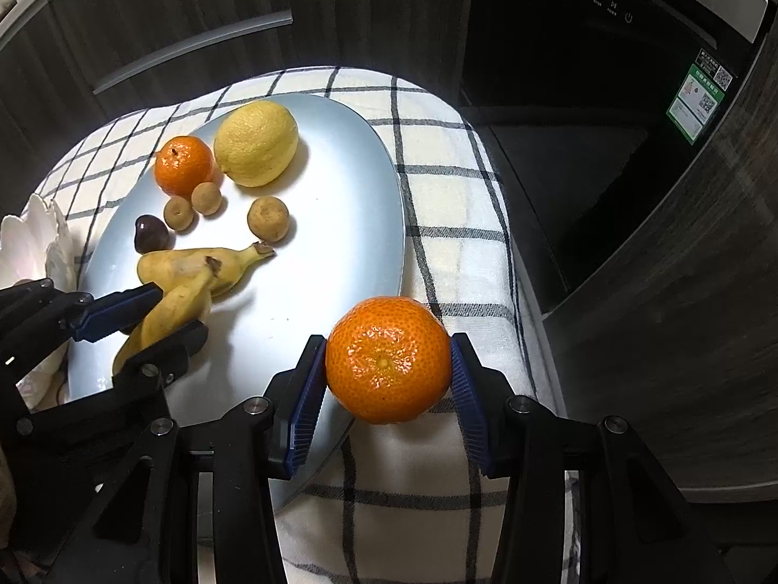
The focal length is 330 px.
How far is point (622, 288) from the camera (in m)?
0.335
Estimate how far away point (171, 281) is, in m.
0.160
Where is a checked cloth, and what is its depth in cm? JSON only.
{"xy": [398, 505], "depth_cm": 12.7}
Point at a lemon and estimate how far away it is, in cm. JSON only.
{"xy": [255, 144], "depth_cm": 18.3}
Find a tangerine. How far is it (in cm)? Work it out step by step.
Position in the image: (386, 350)
Edges: (326, 365), (450, 353)
Span in the image = √((450 - 326)² + (365 - 353)²) = 125 px
True span ≈ 4.1 cm
Depth = focal length · true span / span in the image = 330 · 4.1 / 125 = 10.8 cm
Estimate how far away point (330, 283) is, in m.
0.181
